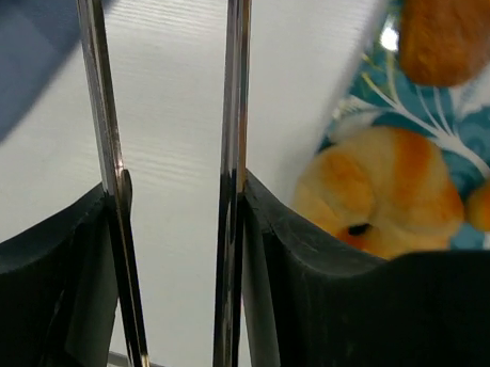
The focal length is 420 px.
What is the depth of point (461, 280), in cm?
3.3
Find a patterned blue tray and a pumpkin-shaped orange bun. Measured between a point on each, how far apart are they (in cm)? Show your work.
Patterned blue tray: at (483, 121), depth ≈ 27.9 cm
Pumpkin-shaped orange bun: at (380, 185), depth ≈ 25.0 cm
Difference across the image ≈ 9.1 cm
Depth difference = 27.9 - 25.0 = 2.9 cm
Straight-line distance = √(difference across the image² + depth difference²) = √(9.1² + 2.9²) = 9.6 cm
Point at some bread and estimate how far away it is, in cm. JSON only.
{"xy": [452, 16], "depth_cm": 25.4}
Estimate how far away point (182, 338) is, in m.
0.355
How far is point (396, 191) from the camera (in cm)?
24.7
